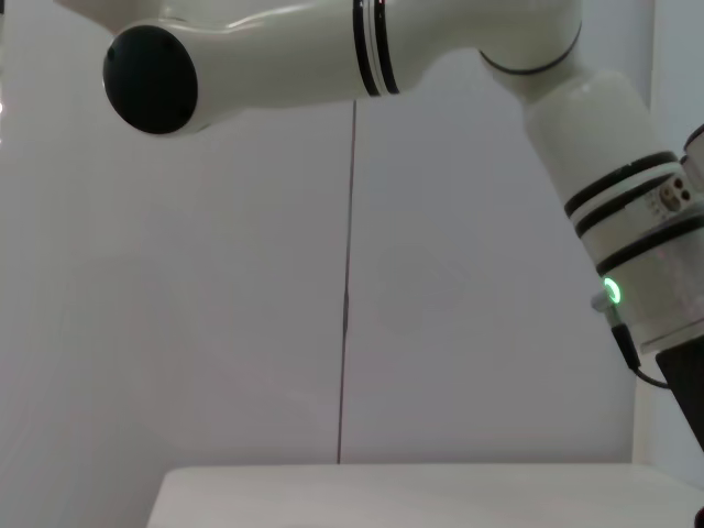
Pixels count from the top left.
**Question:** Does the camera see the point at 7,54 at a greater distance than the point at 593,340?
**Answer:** nope

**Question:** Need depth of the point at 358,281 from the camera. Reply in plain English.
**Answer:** I'd estimate 74.3 cm.

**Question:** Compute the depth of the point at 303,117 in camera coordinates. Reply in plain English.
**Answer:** Around 72.0 cm.

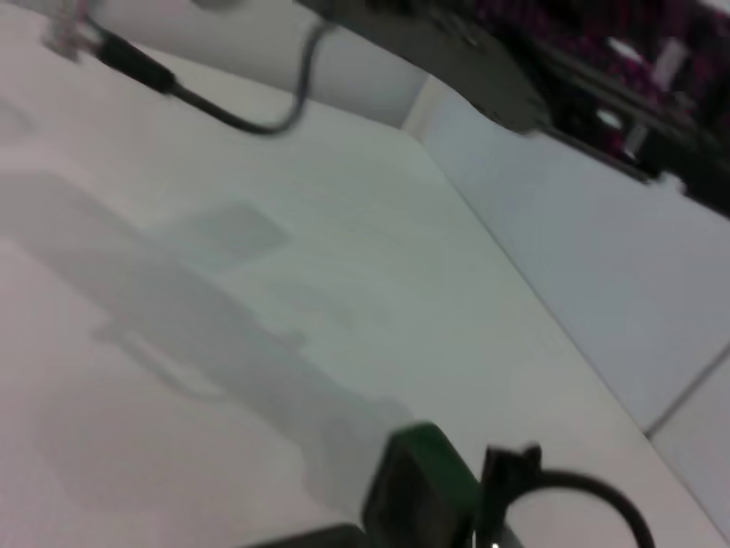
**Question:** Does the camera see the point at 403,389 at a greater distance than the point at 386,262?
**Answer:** nope

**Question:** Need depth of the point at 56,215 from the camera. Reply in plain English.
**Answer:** I'd estimate 33.3 cm.

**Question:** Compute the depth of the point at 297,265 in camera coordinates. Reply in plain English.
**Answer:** Around 40.1 cm.

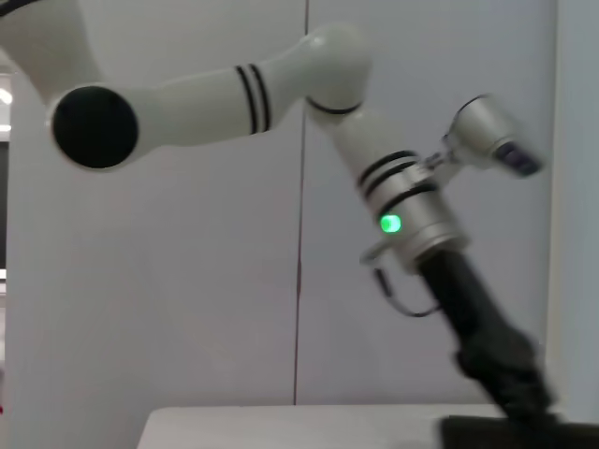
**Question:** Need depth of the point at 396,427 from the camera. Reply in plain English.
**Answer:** I'd estimate 67.0 cm.

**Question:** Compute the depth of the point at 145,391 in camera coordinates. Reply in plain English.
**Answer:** Around 72.5 cm.

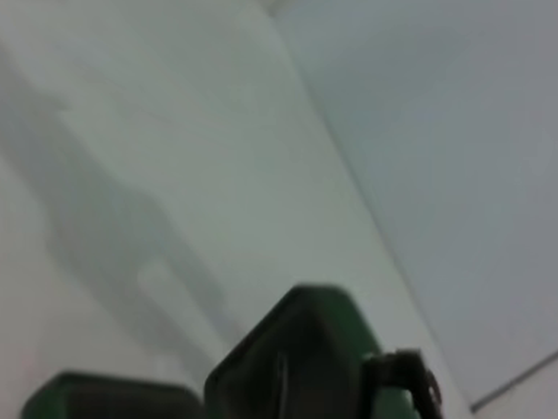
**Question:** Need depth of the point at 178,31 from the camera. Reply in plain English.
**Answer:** I'd estimate 50.4 cm.

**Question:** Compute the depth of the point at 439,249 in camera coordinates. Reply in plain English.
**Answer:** Around 52.1 cm.

